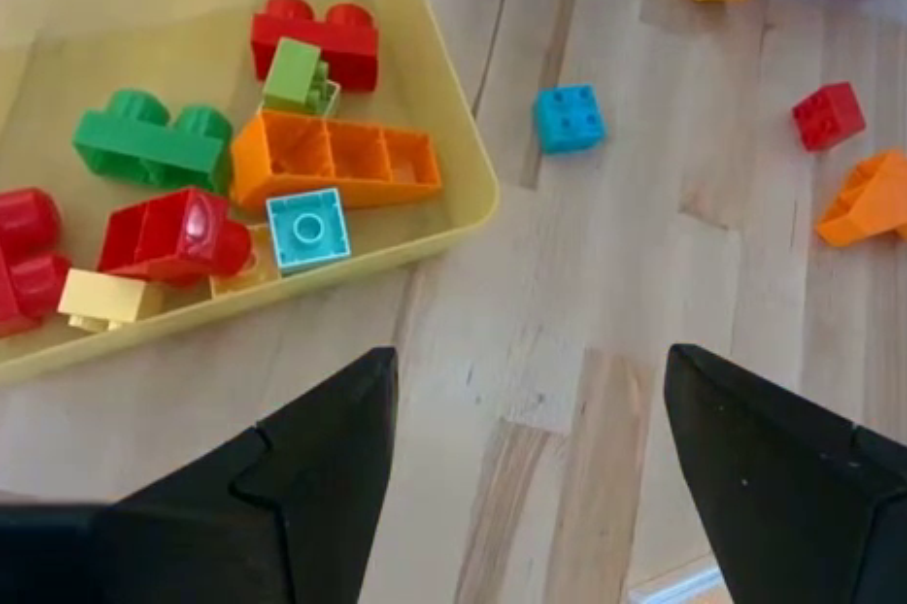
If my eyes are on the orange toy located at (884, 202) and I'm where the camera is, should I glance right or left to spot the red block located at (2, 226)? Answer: left
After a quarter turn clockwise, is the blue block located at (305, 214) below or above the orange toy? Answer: above
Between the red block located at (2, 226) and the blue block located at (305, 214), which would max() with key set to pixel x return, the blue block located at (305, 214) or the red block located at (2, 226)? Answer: the blue block
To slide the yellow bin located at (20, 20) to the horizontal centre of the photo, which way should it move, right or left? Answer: right
